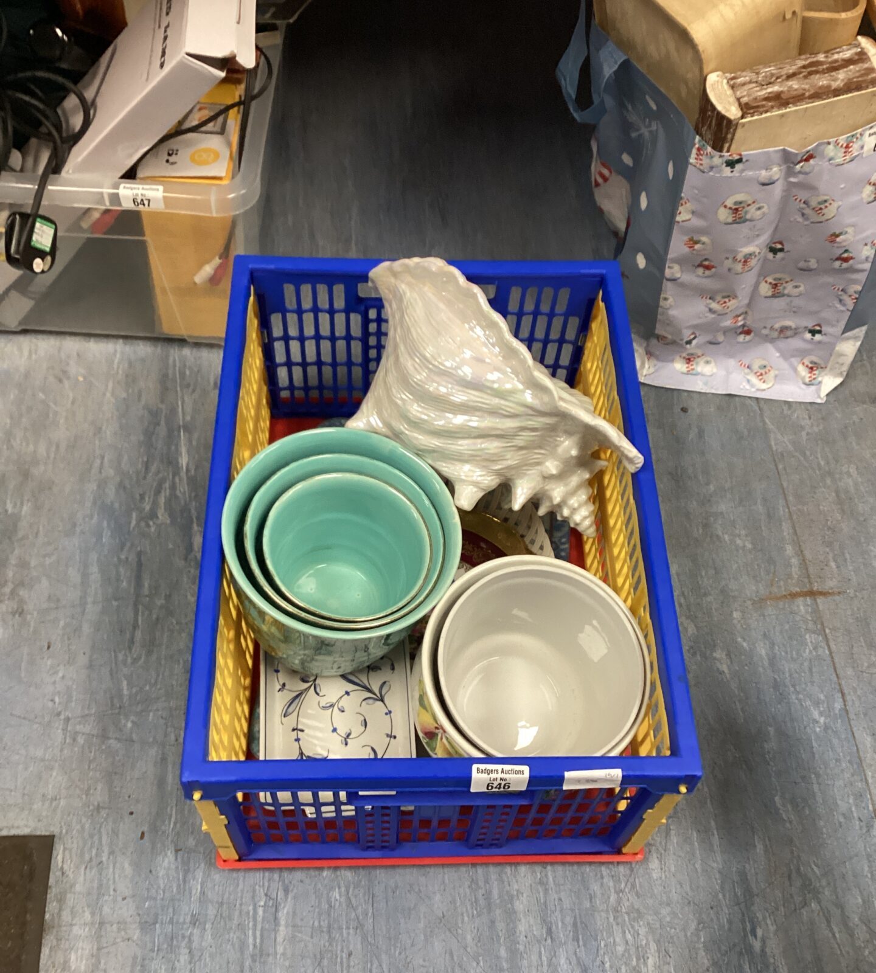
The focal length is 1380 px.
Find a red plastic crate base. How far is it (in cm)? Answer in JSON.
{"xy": [450, 860], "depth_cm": 104.1}
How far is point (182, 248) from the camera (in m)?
1.214
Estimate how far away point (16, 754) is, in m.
1.076
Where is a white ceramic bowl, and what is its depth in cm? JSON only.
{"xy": [543, 663], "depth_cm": 107.4}
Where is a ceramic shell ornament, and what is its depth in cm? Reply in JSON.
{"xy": [479, 397], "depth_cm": 100.9}
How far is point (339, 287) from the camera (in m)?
1.128
